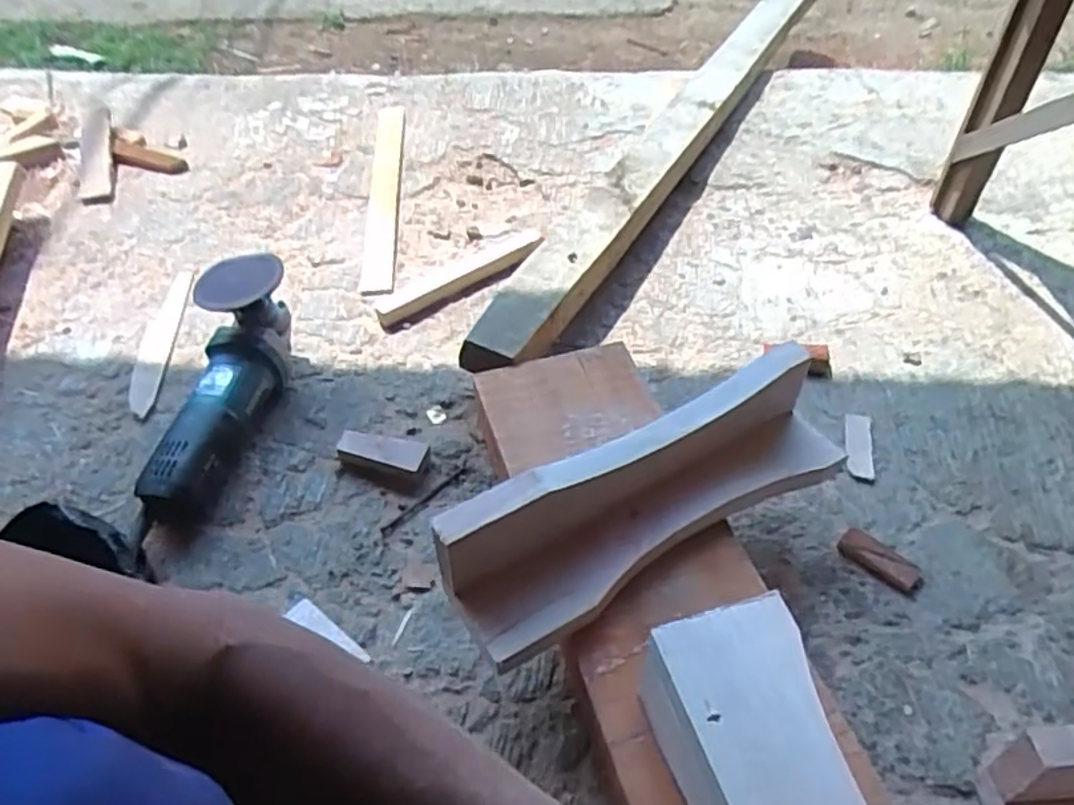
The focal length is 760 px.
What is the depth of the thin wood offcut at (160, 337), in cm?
87.2
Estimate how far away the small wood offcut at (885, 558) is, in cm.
64.2
